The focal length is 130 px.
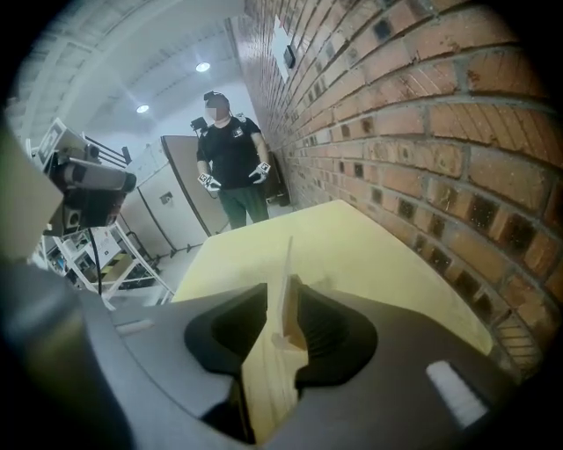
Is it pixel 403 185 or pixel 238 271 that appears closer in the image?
pixel 403 185

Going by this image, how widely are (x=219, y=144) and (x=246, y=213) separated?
76.3 cm

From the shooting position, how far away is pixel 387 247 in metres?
0.257

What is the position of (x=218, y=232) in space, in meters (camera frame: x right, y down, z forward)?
(-1.160, 0.220, 2.275)

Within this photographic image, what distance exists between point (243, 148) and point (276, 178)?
1.567 m

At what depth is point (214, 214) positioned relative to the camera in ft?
7.414

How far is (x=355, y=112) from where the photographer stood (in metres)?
0.260

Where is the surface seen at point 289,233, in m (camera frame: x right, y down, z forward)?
(0.023, 0.041, 0.416)

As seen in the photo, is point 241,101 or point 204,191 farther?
point 241,101

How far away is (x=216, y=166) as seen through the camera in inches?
41.27

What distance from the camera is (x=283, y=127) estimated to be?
1064 millimetres

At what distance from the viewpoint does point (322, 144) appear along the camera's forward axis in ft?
1.710

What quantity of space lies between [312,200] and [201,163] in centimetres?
99.7

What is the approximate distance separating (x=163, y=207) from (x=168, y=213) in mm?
122

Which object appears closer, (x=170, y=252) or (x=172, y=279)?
(x=172, y=279)

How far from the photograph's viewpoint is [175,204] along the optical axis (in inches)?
67.37

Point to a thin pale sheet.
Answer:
[290,308]

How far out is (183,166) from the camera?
5.474ft
